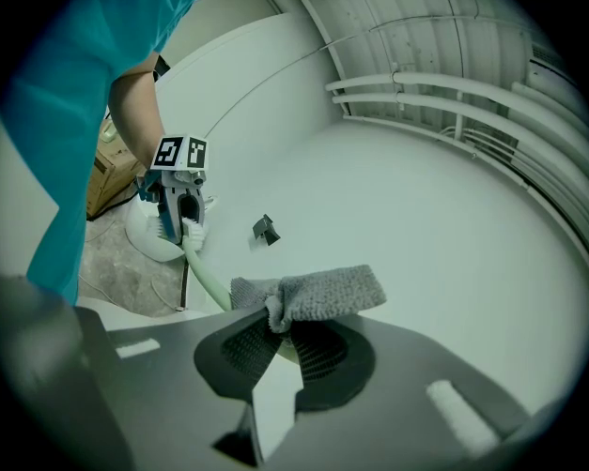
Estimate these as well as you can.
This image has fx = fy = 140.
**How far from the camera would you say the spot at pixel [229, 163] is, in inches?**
approximately 57.1 inches

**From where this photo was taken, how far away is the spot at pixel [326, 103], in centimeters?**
approximately 139.0 centimeters

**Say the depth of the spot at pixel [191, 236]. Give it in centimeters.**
approximately 21.6 centimeters

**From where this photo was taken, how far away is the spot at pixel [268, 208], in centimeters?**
approximately 114.3 centimeters

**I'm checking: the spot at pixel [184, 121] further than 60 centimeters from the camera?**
yes

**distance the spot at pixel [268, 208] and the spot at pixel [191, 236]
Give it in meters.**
approximately 0.955 meters

